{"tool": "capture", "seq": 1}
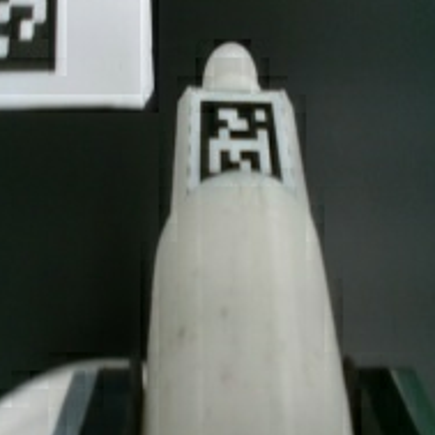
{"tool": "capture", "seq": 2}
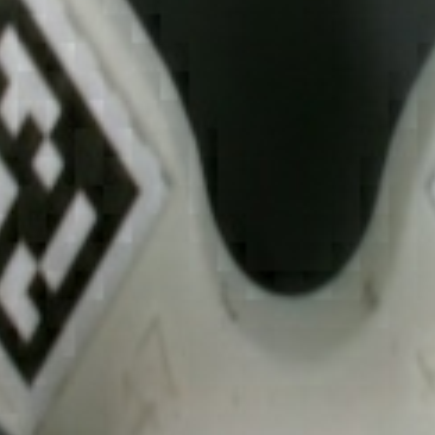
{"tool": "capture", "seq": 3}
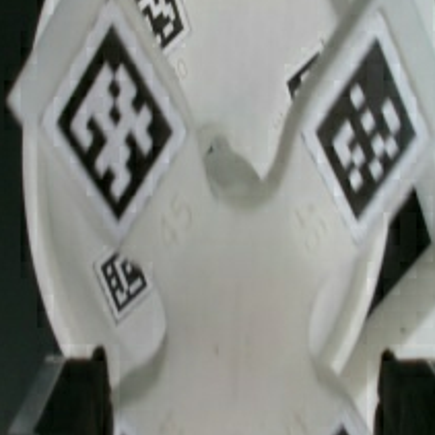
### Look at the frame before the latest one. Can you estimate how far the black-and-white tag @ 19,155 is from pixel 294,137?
5.7cm

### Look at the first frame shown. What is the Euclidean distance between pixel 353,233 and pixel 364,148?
3.1cm

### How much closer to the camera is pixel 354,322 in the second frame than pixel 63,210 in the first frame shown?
10.6cm

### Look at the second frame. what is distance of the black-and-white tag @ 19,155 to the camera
6.4cm

